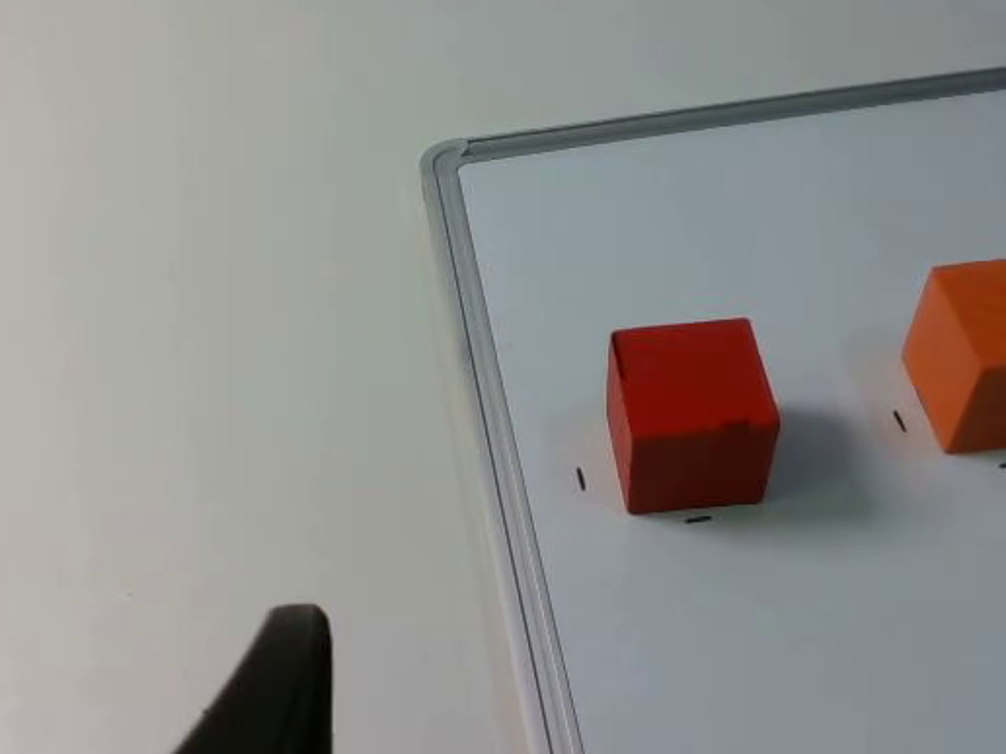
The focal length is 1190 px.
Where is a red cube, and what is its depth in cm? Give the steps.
Pixel: (693, 414)
Edge pixels: (683, 324), (702, 506)
Span in pixels = √((702 − 683)² + (506 − 324)²) = 183 px
True span ≈ 6.8 cm
Distance from the camera = focal length × true span / span in pixels = 1190 × 6.8 / 183 = 44.2 cm
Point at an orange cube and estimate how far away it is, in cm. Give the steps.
Pixel: (966, 355)
Edge pixels: (954, 263), (954, 454)
Span in pixels = 454 − 263 = 191 px
True span ≈ 7.1 cm
Distance from the camera = focal length × true span / span in pixels = 1190 × 7.1 / 191 = 44.2 cm
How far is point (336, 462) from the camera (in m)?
0.480
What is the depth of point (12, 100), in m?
0.662
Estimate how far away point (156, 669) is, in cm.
42.8
